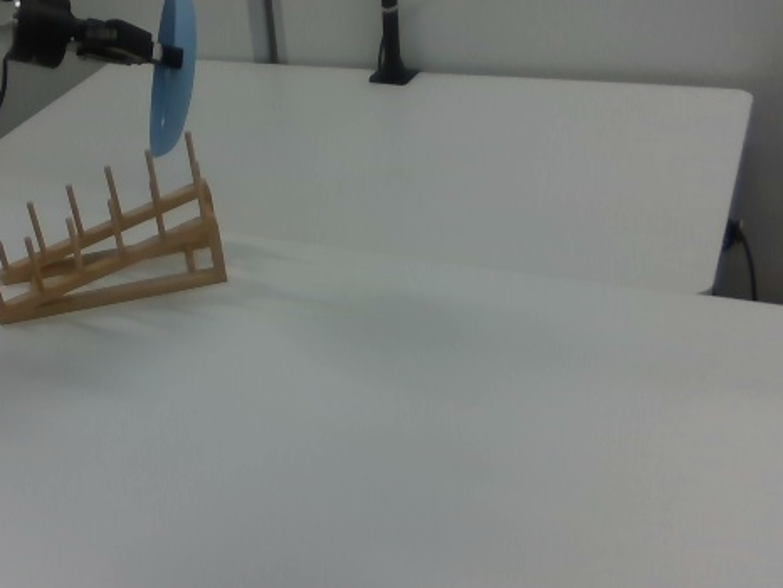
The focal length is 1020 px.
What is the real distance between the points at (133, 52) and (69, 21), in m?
0.068
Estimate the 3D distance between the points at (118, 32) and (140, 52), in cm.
4.0
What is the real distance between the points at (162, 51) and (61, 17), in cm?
11.5
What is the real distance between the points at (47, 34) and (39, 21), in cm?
1.5
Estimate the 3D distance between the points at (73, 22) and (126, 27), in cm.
5.2
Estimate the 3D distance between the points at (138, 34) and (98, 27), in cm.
4.1
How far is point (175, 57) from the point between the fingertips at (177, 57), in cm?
1.7
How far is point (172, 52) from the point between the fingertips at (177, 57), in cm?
1.8
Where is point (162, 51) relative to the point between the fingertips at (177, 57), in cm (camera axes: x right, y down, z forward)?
-1.4, -0.1, -2.5
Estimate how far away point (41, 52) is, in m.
0.996
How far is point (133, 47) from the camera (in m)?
1.010
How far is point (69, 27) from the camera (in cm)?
99.1
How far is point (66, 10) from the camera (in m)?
0.992
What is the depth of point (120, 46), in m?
0.991
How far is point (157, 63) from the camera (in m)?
1.063
